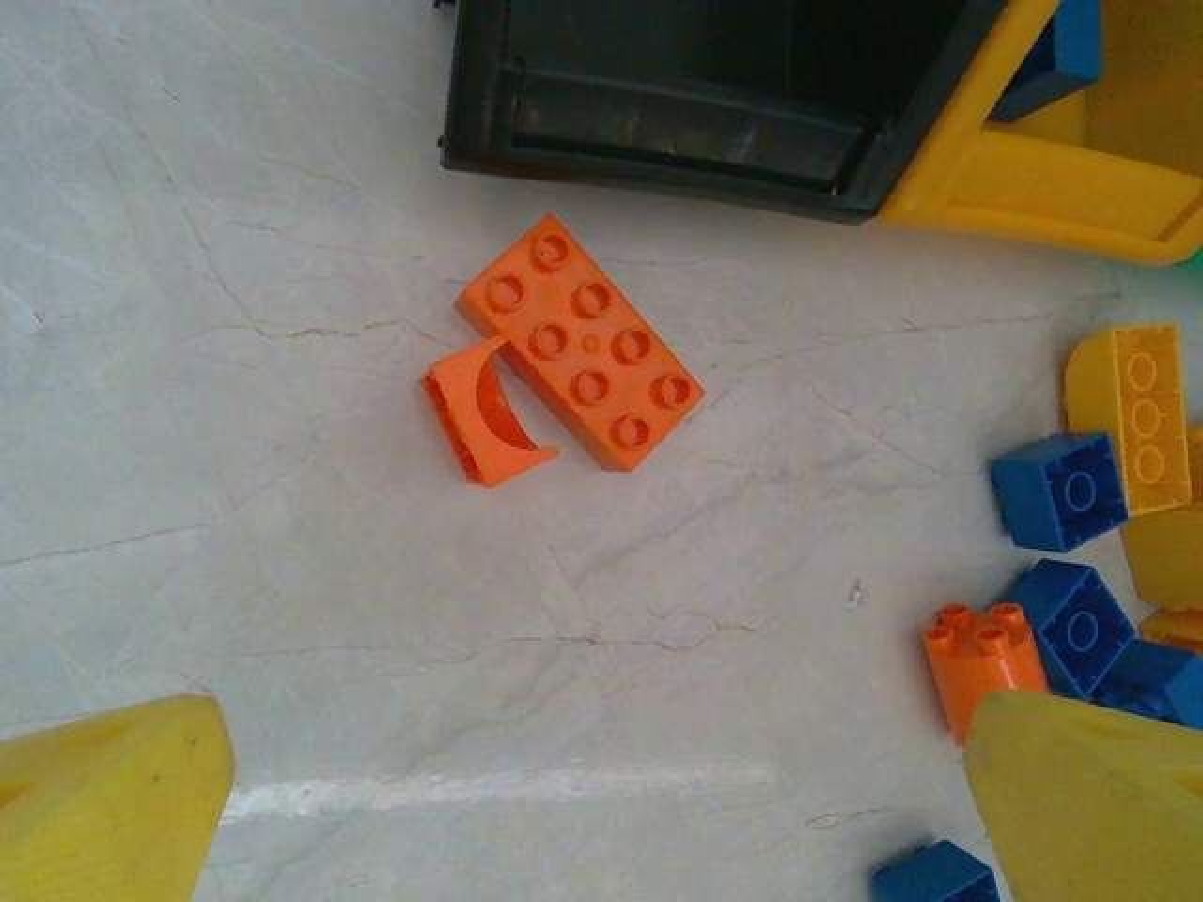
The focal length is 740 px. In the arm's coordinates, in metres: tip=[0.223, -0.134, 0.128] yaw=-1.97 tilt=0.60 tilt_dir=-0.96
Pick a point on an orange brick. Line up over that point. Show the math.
Orange brick: pixel (583, 367)
Spot straight below the gripper: (452, 602)
Offset right in the image ≈ 0.030 m
Offset up in the image ≈ 0.062 m
Image right, in the arm's axes = (cos(yaw), sin(yaw)) = (cos(-1.97), sin(-1.97)) = (-0.389, -0.921)
Image up, in the arm's axes = (-sin(yaw), cos(yaw)) = (0.921, -0.389)
Move = offset right × image right + offset up × image up = 0.030 × (-0.389, -0.921) + 0.062 × (0.921, -0.389) = (0.045, -0.052) m
Target = tip + move = (0.223, -0.134) + (0.045, -0.052) = (0.268, -0.186) m
Length of the move = √(0.045² + (-0.052)²) = 0.069 m
Lined up to begin with (within 0.02 m)? 0.069 ≥ 0.02, so no
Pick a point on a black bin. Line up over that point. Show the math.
Black bin: pixel (658, 123)
Spot straight below the gripper: (452, 602)
Offset right in the image ≈ 0.040 m
Offset up in the image ≈ 0.116 m
Image right, in the arm's axes = (cos(yaw), sin(yaw)) = (cos(-1.97), sin(-1.97)) = (-0.389, -0.921)
Image up, in the arm's axes = (-sin(yaw), cos(yaw)) = (0.921, -0.389)
Move = offset right × image right + offset up × image up = 0.040 × (-0.389, -0.921) + 0.116 × (0.921, -0.389) = (0.091, -0.082) m
Target = tip + move = (0.223, -0.134) + (0.091, -0.082) = (0.314, -0.216) m
Length of the move = √(0.091² + (-0.082)²) = 0.122 m
Lined up to begin with (within 0.02 m)? 0.122 ≥ 0.02, so no
